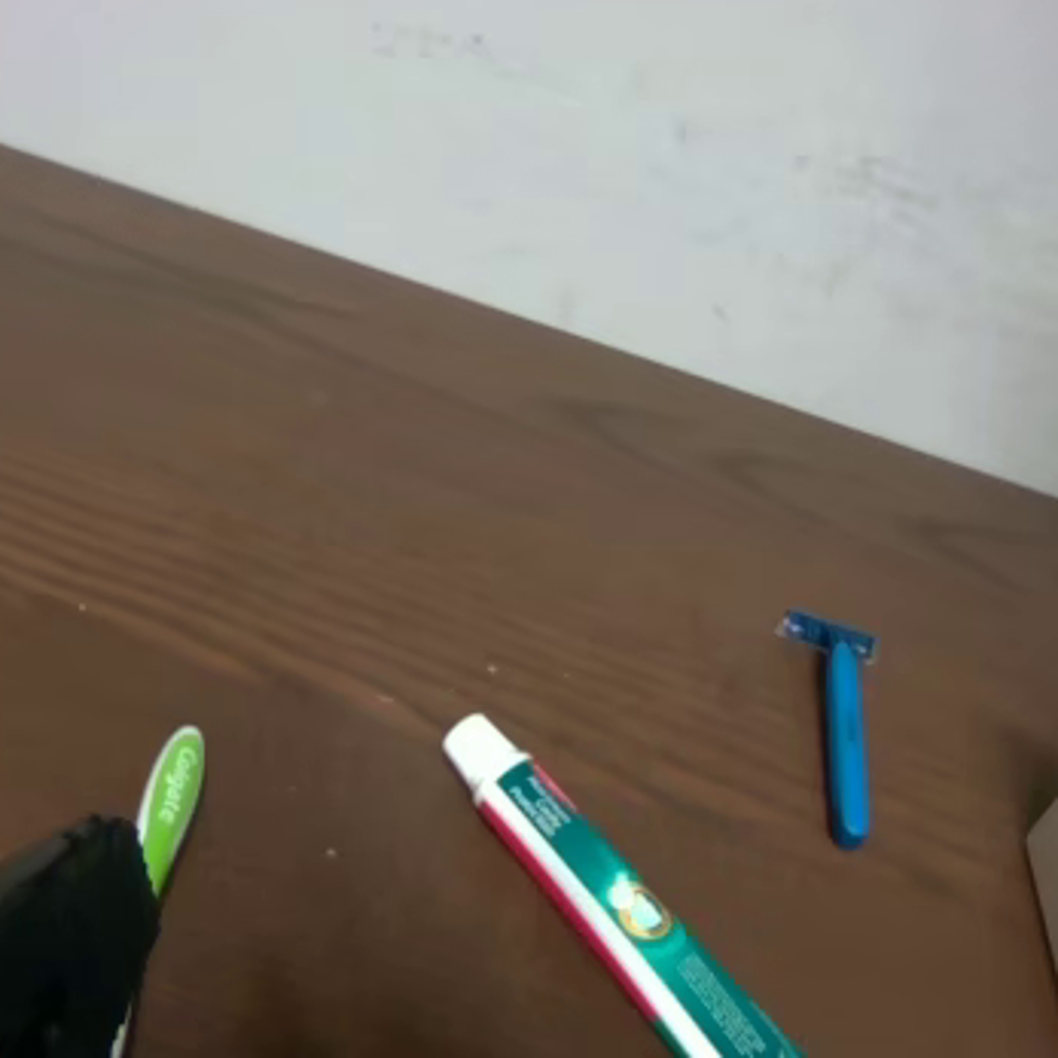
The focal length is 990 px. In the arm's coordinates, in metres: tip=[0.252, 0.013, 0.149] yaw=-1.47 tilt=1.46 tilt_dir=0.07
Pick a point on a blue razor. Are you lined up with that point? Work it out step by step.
Blue razor: pixel (849, 644)
Spot straight below the gripper: below the image
Offset right in the image ≈ 0.152 m
Offset up in the image ≈ 0.249 m
Image right, in the arm's axes = (cos(yaw), sin(yaw)) = (cos(-1.47), sin(-1.47)) = (0.101, -0.995)
Image up, in the arm's axes = (-sin(yaw), cos(yaw)) = (0.995, 0.101)
Move = offset right × image right + offset up × image up = 0.152 × (0.101, -0.995) + 0.249 × (0.995, 0.101) = (0.263, -0.126) m
Goal = tip + move = (0.252, 0.013) + (0.263, -0.126) = (0.515, -0.113) m
Length of the move = √(0.263² + (-0.126)²) = 0.292 m
Lined up (within 0.02 m)? 0.292 ≥ 0.02, so no
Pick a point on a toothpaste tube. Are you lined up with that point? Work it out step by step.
Toothpaste tube: pixel (687, 995)
Spot straight below the gripper: below the image
Offset right in the image ≈ 0.071 m
Offset up in the image ≈ 0.084 m
Image right, in the arm's axes = (cos(yaw), sin(yaw)) = (cos(-1.47), sin(-1.47)) = (0.101, -0.995)
Image up, in the arm's axes = (-sin(yaw), cos(yaw)) = (0.995, 0.101)
Move = offset right × image right + offset up × image up = 0.071 × (0.101, -0.995) + 0.084 × (0.995, 0.101) = (0.091, -0.062) m
Goal = tip + move = (0.252, 0.013) + (0.091, -0.062) = (0.343, -0.049) m
Length of the move = √(0.091² + (-0.062)²) = 0.110 m
Lined up (within 0.02 m)? 0.110 ≥ 0.02, so no
